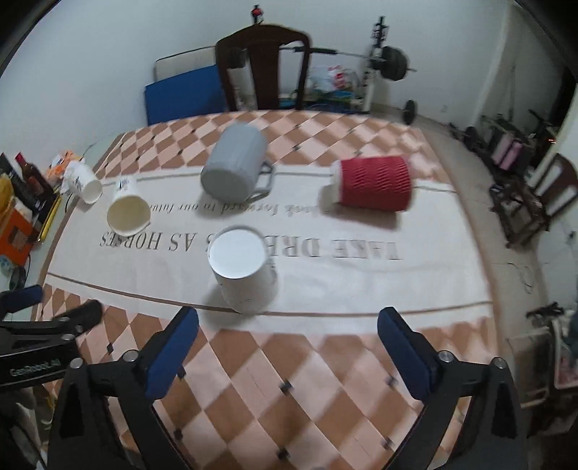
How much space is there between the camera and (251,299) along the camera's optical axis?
0.619 ft

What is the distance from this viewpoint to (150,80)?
0.79 meters

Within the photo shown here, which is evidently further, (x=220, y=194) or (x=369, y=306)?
(x=220, y=194)

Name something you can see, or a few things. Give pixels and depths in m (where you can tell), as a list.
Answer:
- white paper cup (244,269)
- chair (264,69): 0.673 m

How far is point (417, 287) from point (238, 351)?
0.680 feet

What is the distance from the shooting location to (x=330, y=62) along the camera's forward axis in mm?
1398

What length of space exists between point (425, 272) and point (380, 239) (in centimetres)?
7.2

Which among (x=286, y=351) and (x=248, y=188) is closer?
(x=286, y=351)

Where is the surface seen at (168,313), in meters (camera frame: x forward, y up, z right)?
(0.209, -0.074, -0.129)

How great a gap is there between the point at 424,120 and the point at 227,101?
2.11 metres

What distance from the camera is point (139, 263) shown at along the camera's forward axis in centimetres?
23.9

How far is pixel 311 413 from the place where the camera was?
163mm

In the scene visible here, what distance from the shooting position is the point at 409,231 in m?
0.26

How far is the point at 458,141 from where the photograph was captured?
5.619ft

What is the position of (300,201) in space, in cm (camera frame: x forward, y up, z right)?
(28.4, 5.7, 1.7)

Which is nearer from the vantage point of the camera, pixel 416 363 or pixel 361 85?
pixel 416 363

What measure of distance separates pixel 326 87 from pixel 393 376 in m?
1.73

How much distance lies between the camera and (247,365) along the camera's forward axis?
0.19 m
